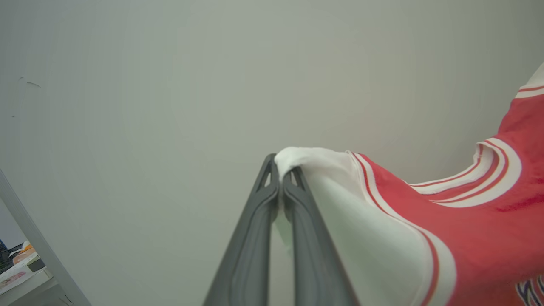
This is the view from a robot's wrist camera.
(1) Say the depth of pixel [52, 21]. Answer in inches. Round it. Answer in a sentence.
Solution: Measured from the camera, pixel [52, 21] is 12 in away.
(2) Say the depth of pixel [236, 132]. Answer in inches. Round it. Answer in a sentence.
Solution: Measured from the camera, pixel [236, 132] is 14 in away.
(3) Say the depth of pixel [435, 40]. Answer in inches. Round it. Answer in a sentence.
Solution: Measured from the camera, pixel [435, 40] is 14 in away.
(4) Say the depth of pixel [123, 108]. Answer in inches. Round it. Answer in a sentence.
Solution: Measured from the camera, pixel [123, 108] is 13 in away.
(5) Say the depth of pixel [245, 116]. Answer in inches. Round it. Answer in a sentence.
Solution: Measured from the camera, pixel [245, 116] is 14 in away.
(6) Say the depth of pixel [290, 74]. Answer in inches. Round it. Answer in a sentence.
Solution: Measured from the camera, pixel [290, 74] is 14 in away.
